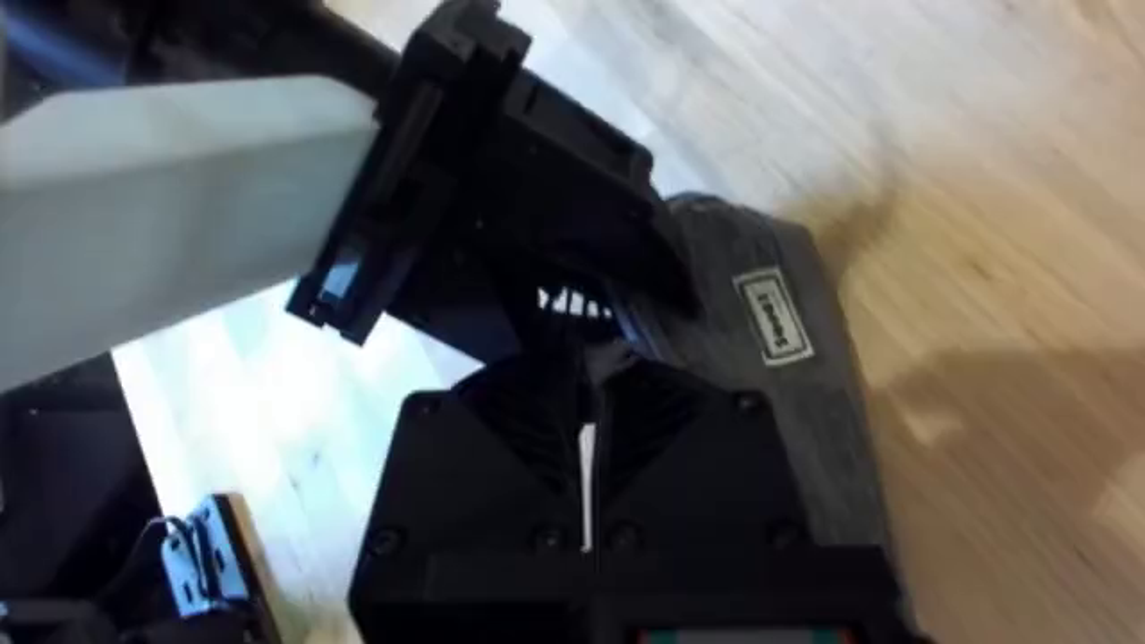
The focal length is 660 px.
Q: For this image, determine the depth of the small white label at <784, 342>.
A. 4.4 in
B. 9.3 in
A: B.
